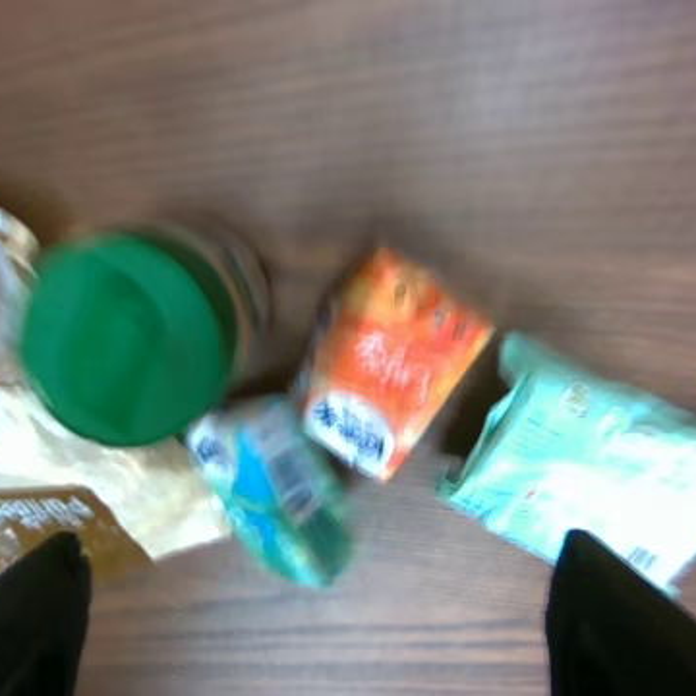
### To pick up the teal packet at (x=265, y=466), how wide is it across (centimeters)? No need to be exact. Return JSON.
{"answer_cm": 5}

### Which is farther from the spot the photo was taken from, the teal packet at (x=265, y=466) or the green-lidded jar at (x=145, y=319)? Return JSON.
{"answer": "teal packet"}

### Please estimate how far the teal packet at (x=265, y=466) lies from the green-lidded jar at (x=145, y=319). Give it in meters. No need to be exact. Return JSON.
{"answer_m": 0.09}

